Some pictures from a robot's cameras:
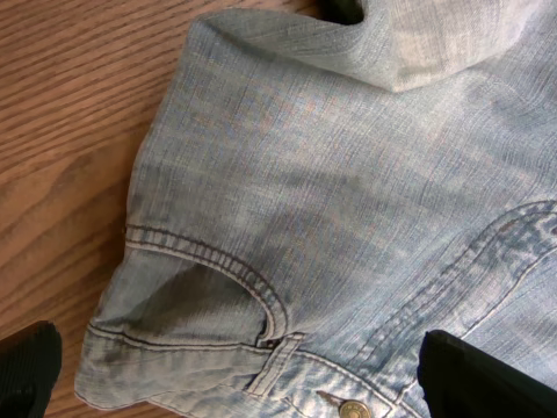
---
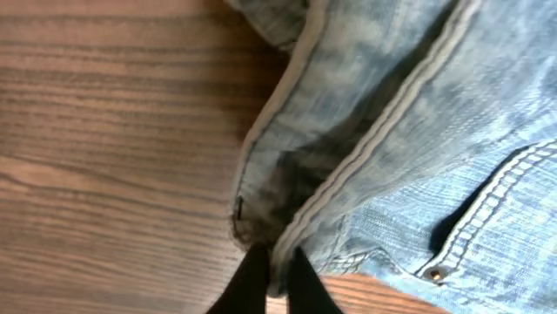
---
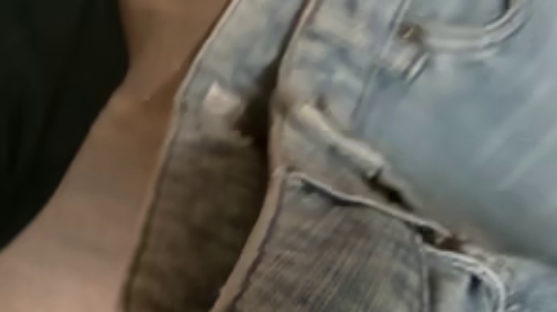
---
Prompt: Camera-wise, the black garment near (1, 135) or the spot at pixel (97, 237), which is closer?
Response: the black garment near (1, 135)

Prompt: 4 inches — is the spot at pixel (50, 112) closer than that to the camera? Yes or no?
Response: no

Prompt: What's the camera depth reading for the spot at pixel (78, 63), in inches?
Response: 10.0 inches

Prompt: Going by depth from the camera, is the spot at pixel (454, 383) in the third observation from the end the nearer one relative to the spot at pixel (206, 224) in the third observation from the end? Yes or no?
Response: yes

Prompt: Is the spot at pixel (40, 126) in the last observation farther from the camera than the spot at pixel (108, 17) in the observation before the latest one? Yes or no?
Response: yes

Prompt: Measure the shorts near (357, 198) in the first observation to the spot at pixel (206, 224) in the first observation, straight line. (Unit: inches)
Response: 3.2 inches

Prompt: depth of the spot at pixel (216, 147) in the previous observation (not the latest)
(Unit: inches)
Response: 5.5 inches

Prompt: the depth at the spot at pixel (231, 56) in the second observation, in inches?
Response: 5.1 inches

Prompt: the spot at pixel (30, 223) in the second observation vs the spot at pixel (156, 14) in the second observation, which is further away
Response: the spot at pixel (30, 223) in the second observation

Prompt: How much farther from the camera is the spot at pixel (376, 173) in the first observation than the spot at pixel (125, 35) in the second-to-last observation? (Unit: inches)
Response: 3.1 inches

